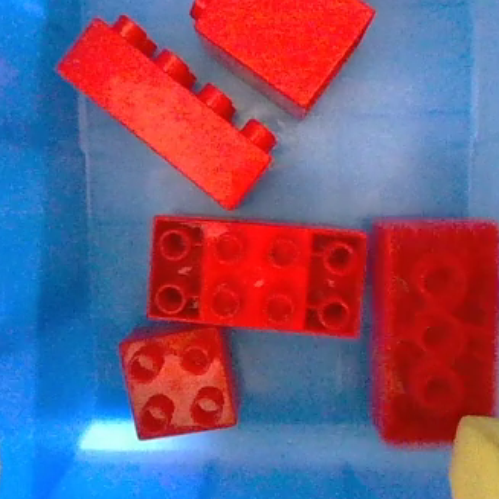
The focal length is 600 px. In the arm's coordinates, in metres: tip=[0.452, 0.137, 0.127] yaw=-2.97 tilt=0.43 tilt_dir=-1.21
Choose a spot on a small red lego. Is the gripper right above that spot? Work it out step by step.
Small red lego: pixel (177, 370)
Going straight down, the gripper lands at: (247, 337)
Gap right in the picture ≈ -0.020 m
Gap up in the picture ≈ -0.013 m
Picture right, in the arm's axes = (cos(yaw), sin(yaw)) = (cos(-2.97), sin(-2.97)) = (-0.985, -0.171)
Picture up, in the arm's axes = (-sin(yaw), cos(yaw)) = (0.171, -0.985)
Move = gap right × picture right + gap up × picture up = -0.020 × (-0.985, -0.171) + (-0.013) × (0.171, -0.985) = (0.017, 0.016) m
Target = tip + move = (0.452, 0.137) + (0.017, 0.016) = (0.469, 0.153) m
Length of the move = √(0.017² + 0.016²) = 0.023 m
Lined up (within 0.02 m)? 0.023 ≥ 0.02, so no
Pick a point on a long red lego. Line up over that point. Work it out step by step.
Long red lego: pixel (222, 273)
Going straight down, the gripper lands at: (247, 337)
Gap right in the picture ≈ -0.007 m
Gap up in the picture ≈ 0.017 m
Picture right, in the arm's axes = (cos(yaw), sin(yaw)) = (cos(-2.97), sin(-2.97)) = (-0.985, -0.171)
Picture up, in the arm's axes = (-sin(yaw), cos(yaw)) = (0.171, -0.985)
Move = gap right × picture right + gap up × picture up = -0.007 × (-0.985, -0.171) + 0.017 × (0.171, -0.985) = (0.010, -0.016) m
Target = tip + move = (0.452, 0.137) + (0.010, -0.016) = (0.462, 0.121) m
Length of the move = √(0.010² + (-0.016)²) = 0.019 m
Lined up already (within 0.02 m)? 0.019 < 0.02, so yes
